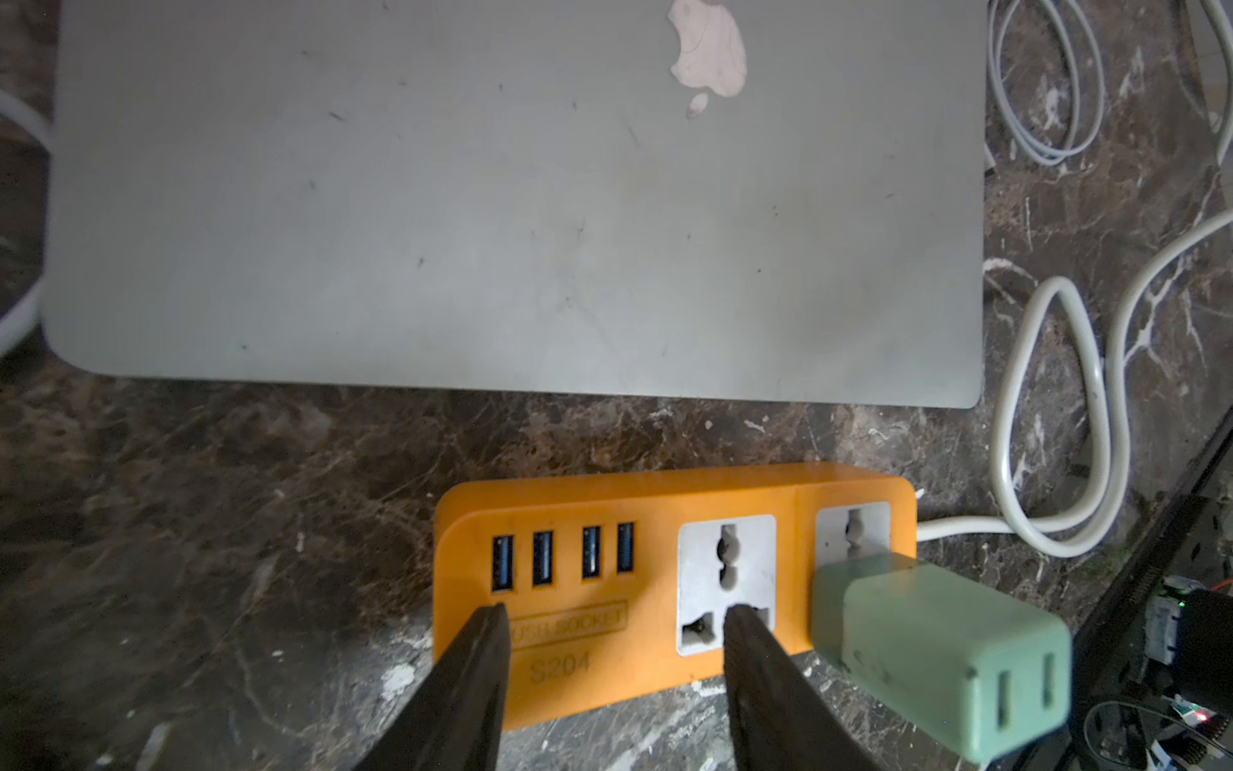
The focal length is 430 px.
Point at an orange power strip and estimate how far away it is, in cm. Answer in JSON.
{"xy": [584, 584], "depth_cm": 10.7}
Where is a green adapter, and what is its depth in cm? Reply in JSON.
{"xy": [939, 644], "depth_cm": 9.9}
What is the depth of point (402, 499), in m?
0.120
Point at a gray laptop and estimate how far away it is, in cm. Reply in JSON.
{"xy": [430, 194], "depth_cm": 11.0}
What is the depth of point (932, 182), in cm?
18.3
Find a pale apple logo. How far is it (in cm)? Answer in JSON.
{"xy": [713, 65], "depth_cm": 14.2}
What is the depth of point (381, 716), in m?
0.117
